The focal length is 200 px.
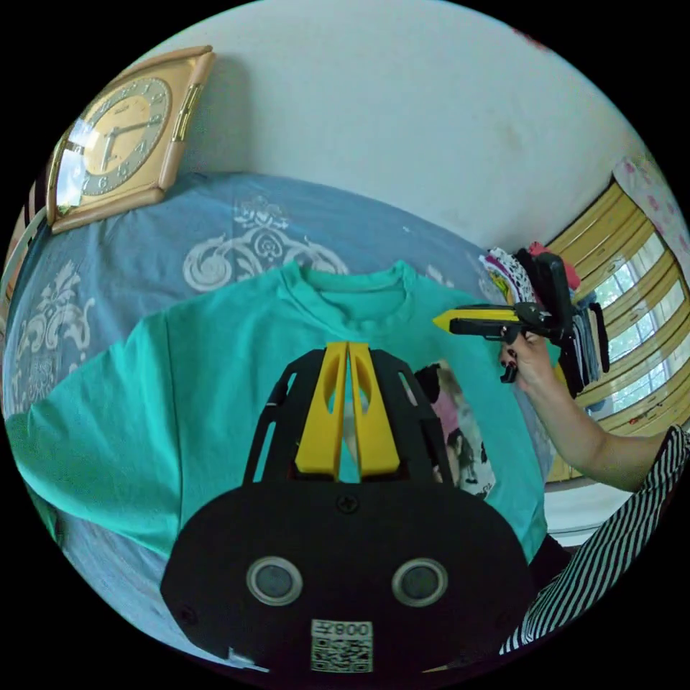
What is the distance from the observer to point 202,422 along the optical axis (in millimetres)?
195

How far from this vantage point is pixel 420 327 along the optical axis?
421 mm

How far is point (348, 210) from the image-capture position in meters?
0.522

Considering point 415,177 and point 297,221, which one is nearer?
point 297,221

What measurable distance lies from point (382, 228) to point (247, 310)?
49.7 cm

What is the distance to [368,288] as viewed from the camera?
0.400m

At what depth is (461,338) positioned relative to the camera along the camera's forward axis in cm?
47.1

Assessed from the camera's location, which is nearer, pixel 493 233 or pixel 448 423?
pixel 448 423

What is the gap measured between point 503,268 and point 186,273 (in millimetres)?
1288

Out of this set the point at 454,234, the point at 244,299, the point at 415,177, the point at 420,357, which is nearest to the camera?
the point at 244,299

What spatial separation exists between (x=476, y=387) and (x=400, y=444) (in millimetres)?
470

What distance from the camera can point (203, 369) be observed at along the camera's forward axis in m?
0.218

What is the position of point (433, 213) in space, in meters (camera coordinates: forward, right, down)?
(0.803, 0.415, -0.674)

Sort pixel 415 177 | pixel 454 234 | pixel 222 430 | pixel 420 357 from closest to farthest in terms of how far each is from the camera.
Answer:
1. pixel 222 430
2. pixel 420 357
3. pixel 415 177
4. pixel 454 234

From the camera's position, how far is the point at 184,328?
0.218 m

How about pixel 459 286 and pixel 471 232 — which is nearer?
pixel 459 286

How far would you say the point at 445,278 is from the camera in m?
0.623

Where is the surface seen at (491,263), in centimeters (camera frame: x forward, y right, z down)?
(89.5, 79.6, -49.3)

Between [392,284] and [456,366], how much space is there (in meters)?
0.236

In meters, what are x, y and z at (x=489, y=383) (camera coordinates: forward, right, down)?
(0.460, 0.376, 0.083)

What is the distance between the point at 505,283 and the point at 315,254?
3.420 feet

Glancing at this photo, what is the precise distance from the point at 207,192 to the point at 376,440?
606mm

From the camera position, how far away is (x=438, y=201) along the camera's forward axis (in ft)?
2.430
